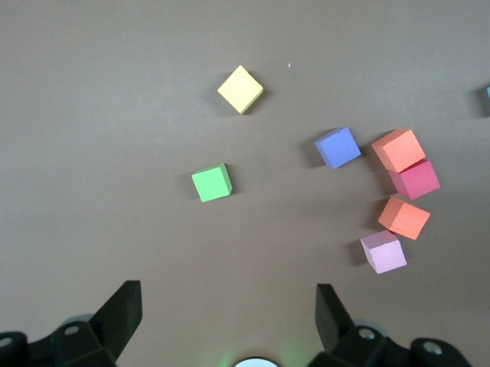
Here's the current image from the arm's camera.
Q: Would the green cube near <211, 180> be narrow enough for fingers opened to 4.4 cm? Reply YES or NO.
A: NO.
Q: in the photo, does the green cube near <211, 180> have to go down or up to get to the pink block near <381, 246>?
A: Down.
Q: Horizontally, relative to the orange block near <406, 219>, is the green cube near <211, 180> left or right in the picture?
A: Left.
